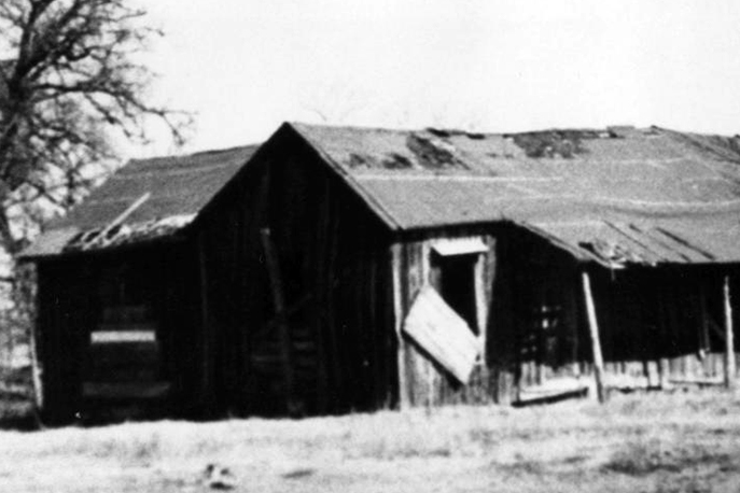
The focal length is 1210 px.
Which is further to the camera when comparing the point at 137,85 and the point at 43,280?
the point at 137,85

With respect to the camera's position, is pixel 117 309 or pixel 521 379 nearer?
pixel 521 379

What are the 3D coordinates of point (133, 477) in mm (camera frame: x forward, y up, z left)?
(13842, -2636, 2692)

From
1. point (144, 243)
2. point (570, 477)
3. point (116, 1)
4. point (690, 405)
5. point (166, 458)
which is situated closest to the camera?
point (570, 477)

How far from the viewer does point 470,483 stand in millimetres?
12183

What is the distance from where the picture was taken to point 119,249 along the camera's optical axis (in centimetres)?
2417

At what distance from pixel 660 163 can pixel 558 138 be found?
8.06 ft

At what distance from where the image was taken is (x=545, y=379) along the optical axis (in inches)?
831

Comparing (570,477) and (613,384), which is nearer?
(570,477)

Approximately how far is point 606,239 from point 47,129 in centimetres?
1737

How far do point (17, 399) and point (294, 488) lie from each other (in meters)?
19.8

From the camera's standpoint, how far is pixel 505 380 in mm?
20696

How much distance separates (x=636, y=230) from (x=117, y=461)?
35.2 feet

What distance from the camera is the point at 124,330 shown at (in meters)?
24.8

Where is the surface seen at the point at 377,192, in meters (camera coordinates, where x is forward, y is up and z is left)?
(20.14, 0.90, -0.13)

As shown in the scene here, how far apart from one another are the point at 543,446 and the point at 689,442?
5.70ft

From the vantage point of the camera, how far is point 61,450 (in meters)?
17.0

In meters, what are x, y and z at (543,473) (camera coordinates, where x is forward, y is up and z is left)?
(12.65, -2.40, -1.84)

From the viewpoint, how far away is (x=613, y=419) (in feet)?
55.9

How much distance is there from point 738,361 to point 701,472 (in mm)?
12535

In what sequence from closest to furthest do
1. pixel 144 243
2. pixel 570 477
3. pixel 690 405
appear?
pixel 570 477
pixel 690 405
pixel 144 243

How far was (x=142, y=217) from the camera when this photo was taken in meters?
25.8

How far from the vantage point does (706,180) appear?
88.3 ft
